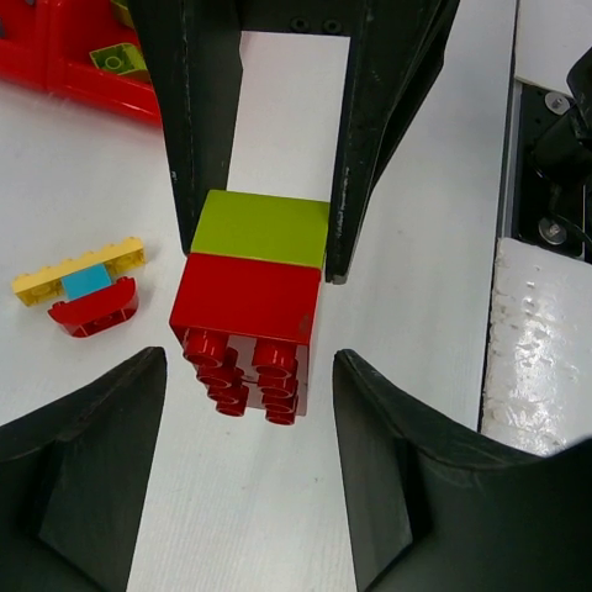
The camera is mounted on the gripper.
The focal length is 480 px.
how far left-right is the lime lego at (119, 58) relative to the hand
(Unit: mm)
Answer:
124 mm to the left
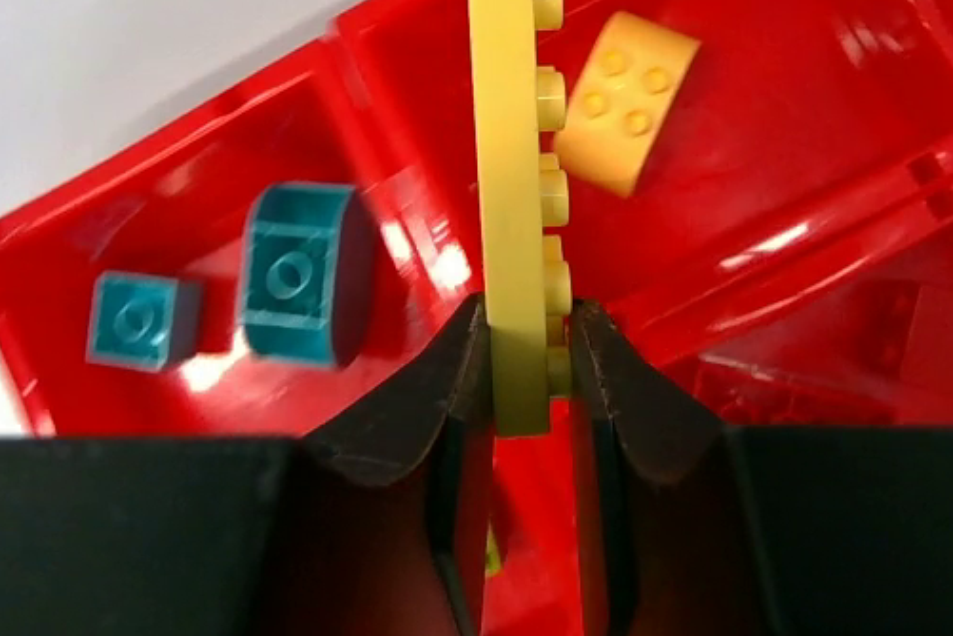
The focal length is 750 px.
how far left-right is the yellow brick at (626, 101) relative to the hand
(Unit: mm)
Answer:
31 mm to the right
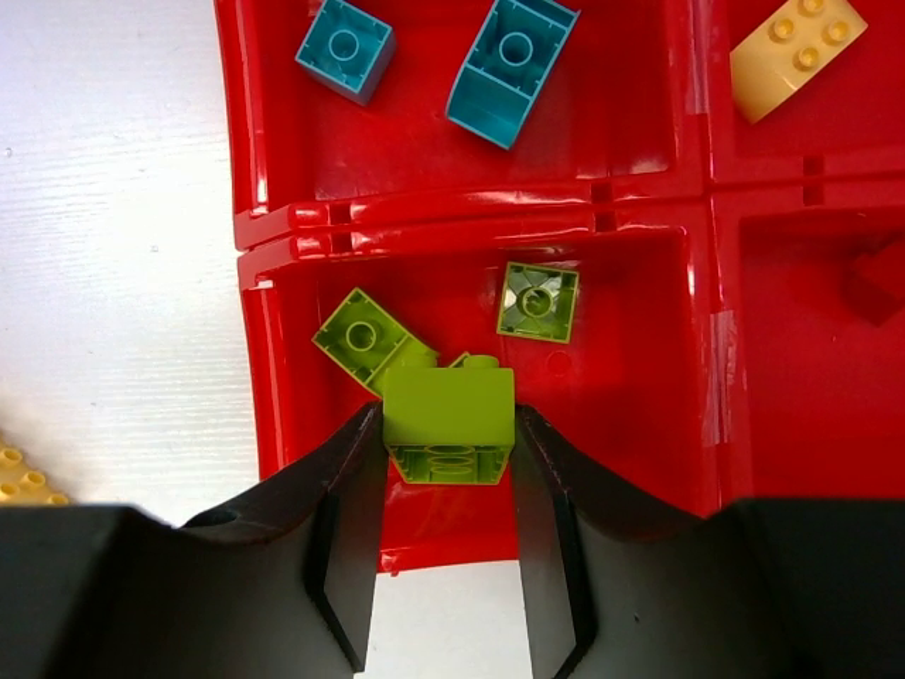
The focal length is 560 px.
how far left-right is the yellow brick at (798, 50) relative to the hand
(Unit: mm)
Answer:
145 mm to the right
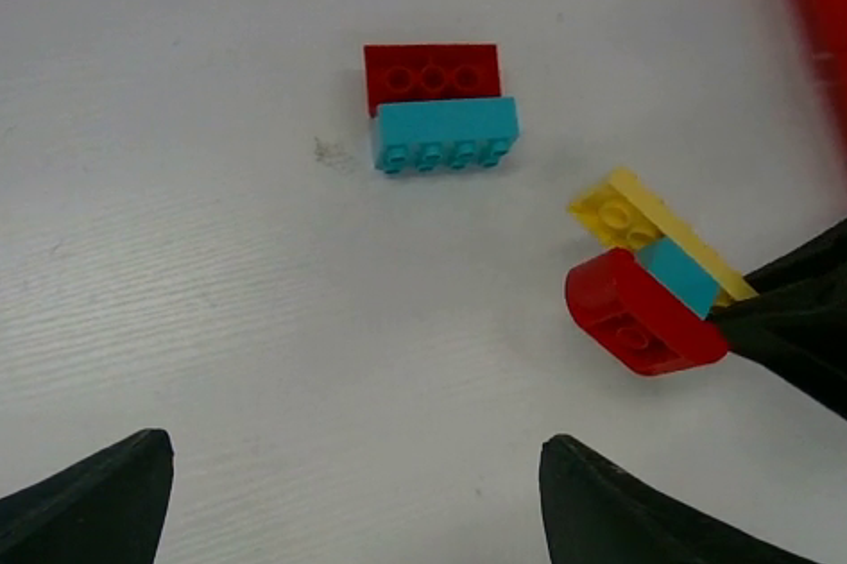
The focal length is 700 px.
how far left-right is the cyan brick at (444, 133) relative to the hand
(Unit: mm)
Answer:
35 mm to the right
